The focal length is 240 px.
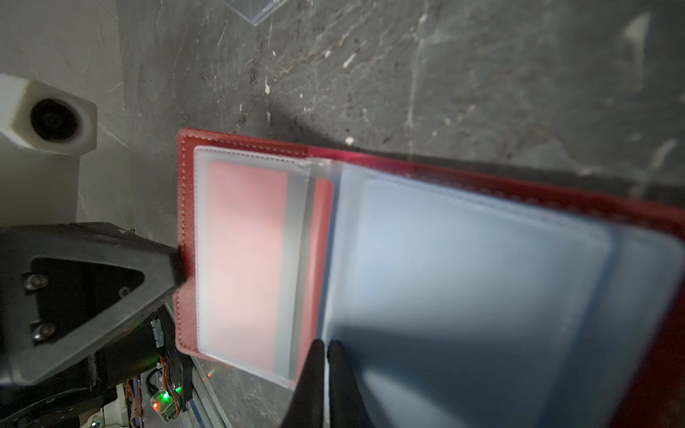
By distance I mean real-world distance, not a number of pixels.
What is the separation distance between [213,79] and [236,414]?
23.7 centimetres

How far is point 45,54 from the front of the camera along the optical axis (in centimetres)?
40.2

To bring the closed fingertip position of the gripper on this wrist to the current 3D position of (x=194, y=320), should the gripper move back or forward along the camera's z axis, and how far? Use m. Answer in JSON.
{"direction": "forward", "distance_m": 0.024}

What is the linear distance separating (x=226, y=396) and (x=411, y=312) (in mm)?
210

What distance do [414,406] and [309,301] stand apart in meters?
0.046

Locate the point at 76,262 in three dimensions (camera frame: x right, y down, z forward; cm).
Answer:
(-11.9, 2.1, 11.4)

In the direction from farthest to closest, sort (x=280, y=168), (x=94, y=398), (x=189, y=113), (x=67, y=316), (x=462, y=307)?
(x=94, y=398) → (x=189, y=113) → (x=67, y=316) → (x=280, y=168) → (x=462, y=307)

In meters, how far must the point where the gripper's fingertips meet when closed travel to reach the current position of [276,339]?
0.023

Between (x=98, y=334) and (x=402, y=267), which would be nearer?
(x=402, y=267)

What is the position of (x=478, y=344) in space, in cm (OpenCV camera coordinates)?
(3.9, 3.1, 6.1)

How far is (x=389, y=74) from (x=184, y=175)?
3.54 inches

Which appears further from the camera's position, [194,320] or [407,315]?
[194,320]

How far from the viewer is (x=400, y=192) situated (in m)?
0.072

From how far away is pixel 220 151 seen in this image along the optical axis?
9.5cm

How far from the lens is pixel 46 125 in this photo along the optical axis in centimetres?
12.7

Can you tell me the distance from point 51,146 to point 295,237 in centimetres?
14.7

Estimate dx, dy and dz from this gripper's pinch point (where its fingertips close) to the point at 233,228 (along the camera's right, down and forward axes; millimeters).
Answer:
(-38, -45, 6)

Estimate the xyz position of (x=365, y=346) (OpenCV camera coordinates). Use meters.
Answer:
(0.013, 0.042, 0.082)

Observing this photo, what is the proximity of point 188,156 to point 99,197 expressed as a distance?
57.0cm

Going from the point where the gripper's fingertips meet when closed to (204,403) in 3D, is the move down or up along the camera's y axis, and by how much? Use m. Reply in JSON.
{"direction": "down", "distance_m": 0.135}

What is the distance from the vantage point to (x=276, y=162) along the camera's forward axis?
8.8cm

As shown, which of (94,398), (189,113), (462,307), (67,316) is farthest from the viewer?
(94,398)

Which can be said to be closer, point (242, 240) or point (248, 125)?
point (242, 240)

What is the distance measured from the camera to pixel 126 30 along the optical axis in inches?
13.64

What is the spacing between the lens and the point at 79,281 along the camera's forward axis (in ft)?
0.380

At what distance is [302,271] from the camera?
9.3cm

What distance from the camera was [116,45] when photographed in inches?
18.04
